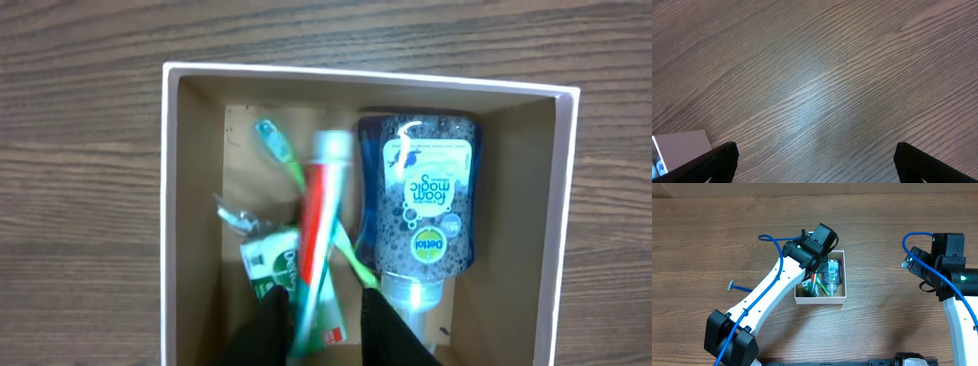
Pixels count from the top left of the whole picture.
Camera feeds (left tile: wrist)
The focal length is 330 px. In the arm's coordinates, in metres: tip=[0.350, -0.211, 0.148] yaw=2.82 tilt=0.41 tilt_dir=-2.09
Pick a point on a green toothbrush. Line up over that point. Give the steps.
Green toothbrush: at (272, 143)
Going straight down, the gripper lands at: (310, 230)
Error right in the picture ≈ -0.027 m
Error up in the picture ≈ 0.055 m
Picture right, in the arm's axes = (cos(yaw), sin(yaw)) = (cos(2.82), sin(2.82)) = (-0.949, 0.316)
Picture up, in the arm's axes = (-sin(yaw), cos(yaw)) = (-0.316, -0.949)
Move = error right * picture right + error up * picture up = -0.027 * (-0.949, 0.316) + 0.055 * (-0.316, -0.949) = (0.008, -0.061) m
Target = tip + move = (0.350, -0.211) + (0.008, -0.061) = (0.358, -0.272) m
Distance to move = sqrt(0.008^2 + (-0.061)^2) = 0.062 m
Lined up already (within 0.02 m)? 0.062 >= 0.02, so no
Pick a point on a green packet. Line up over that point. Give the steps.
Green packet: at (267, 267)
Going straight down, the gripper lands at: (310, 230)
Error right in the picture ≈ -0.027 m
Error up in the picture ≈ -0.026 m
Picture right, in the arm's axes = (cos(yaw), sin(yaw)) = (cos(2.82), sin(2.82)) = (-0.949, 0.316)
Picture up, in the arm's axes = (-sin(yaw), cos(yaw)) = (-0.316, -0.949)
Move = error right * picture right + error up * picture up = -0.027 * (-0.949, 0.316) + (-0.026) * (-0.316, -0.949) = (0.034, 0.016) m
Target = tip + move = (0.350, -0.211) + (0.034, 0.016) = (0.384, -0.195) m
Distance to move = sqrt(0.034^2 + 0.016^2) = 0.038 m
Lined up already (within 0.02 m)? 0.038 >= 0.02, so no
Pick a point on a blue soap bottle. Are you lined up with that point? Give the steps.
Blue soap bottle: at (418, 203)
Going straight down, the gripper lands at: (310, 230)
Error right in the picture ≈ 0.065 m
Error up in the picture ≈ 0.016 m
Picture right, in the arm's axes = (cos(yaw), sin(yaw)) = (cos(2.82), sin(2.82)) = (-0.949, 0.316)
Picture up, in the arm's axes = (-sin(yaw), cos(yaw)) = (-0.316, -0.949)
Move = error right * picture right + error up * picture up = 0.065 * (-0.949, 0.316) + 0.016 * (-0.316, -0.949) = (-0.067, 0.005) m
Target = tip + move = (0.350, -0.211) + (-0.067, 0.005) = (0.283, -0.206) m
Distance to move = sqrt((-0.067)^2 + 0.005^2) = 0.067 m
Lined up (within 0.02 m)? 0.067 >= 0.02, so no
